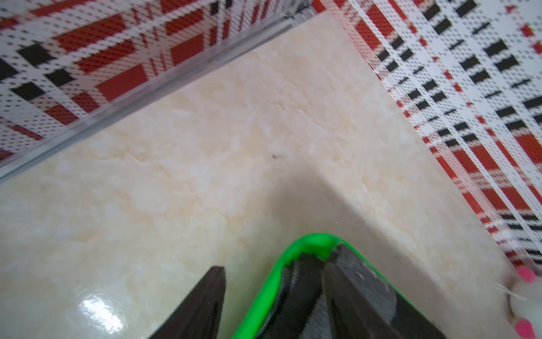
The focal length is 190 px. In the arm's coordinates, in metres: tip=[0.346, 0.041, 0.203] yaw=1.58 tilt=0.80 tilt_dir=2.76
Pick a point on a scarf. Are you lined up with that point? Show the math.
Scarf: at (299, 281)
Where the gripper would land, going straight down: (224, 240)
Offset right in the picture ≈ 0.059 m
Offset up in the picture ≈ -0.029 m
Picture right, in the arm's axes = (cos(yaw), sin(yaw)) = (cos(1.58), sin(1.58)) = (-0.009, 1.000)
Picture up, in the arm's axes = (-sin(yaw), cos(yaw)) = (-1.000, -0.009)
Move = offset right · picture right + offset up · picture up = 0.059 · (-0.009, 1.000) + (-0.029) · (-1.000, -0.009) = (0.028, 0.059) m
Goal = tip + move = (0.346, 0.041) + (0.028, 0.059) = (0.374, 0.100) m
Distance to move = √(0.028² + 0.059²) = 0.065 m
Lined up (within 0.02 m)? 0.065 ≥ 0.02, so no
